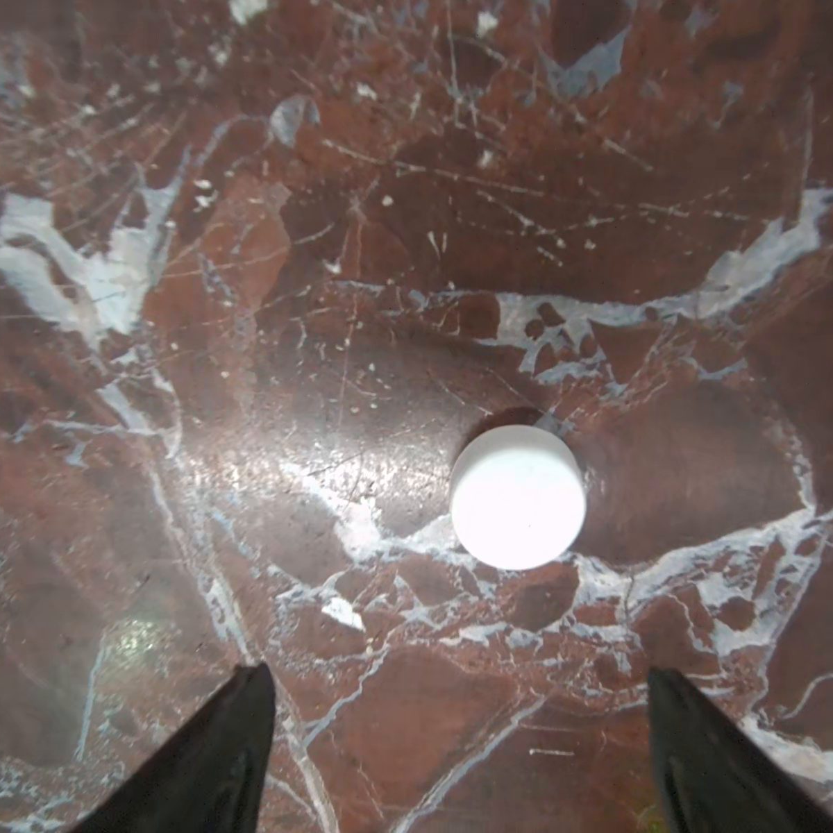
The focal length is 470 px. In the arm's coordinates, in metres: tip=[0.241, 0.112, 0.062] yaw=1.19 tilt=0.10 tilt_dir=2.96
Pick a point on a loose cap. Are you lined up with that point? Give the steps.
Loose cap: pixel (518, 498)
Spot straight below the gripper: (461, 541)
Offset right in the image: about 0.015 m
Offset up in the image: about 0.014 m
Image right, in the arm's axes = (cos(yaw), sin(yaw)) = (cos(1.19), sin(1.19)) = (0.372, 0.928)
Image up, in the arm's axes = (-sin(yaw), cos(yaw)) = (-0.928, 0.372)
Move = offset right * image right + offset up * image up = 0.015 * (0.372, 0.928) + 0.014 * (-0.928, 0.372) = (-0.007, 0.019) m
New position = tip + move = (0.241, 0.112) + (-0.007, 0.019) = (0.234, 0.131) m
Distance to move = sqrt((-0.007)^2 + 0.019^2) = 0.02025 m
Lined up (within 0.02 m)? 0.02025 >= 0.02, so no
